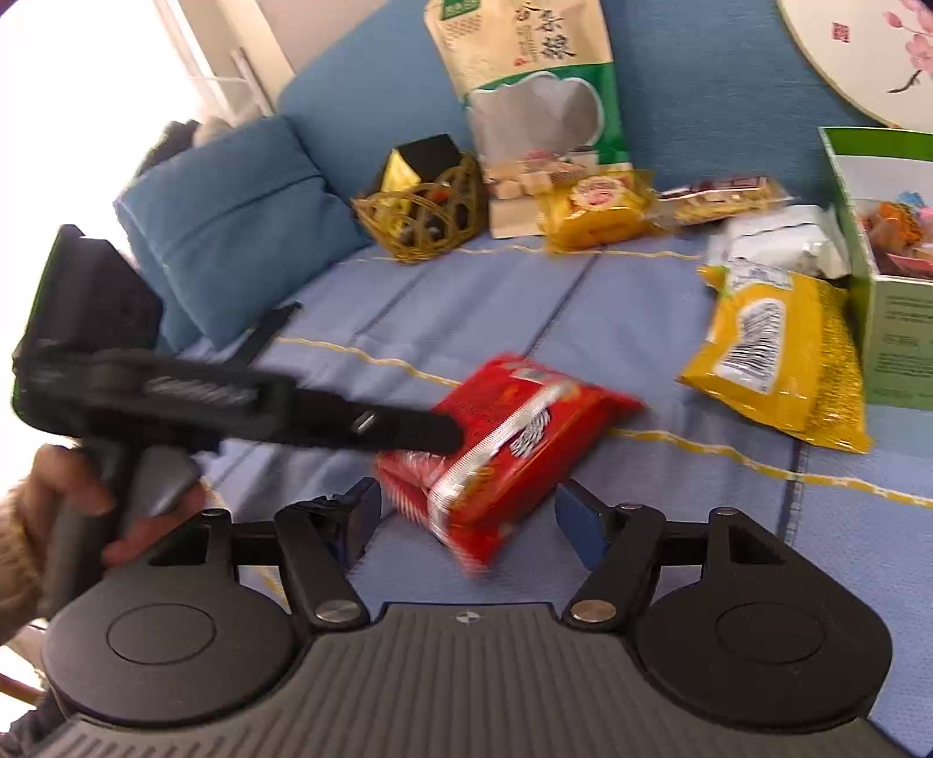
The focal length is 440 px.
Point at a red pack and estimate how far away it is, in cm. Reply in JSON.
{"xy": [529, 419], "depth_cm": 17.0}
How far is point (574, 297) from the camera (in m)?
0.279
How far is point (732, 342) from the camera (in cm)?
15.5
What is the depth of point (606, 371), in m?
0.218
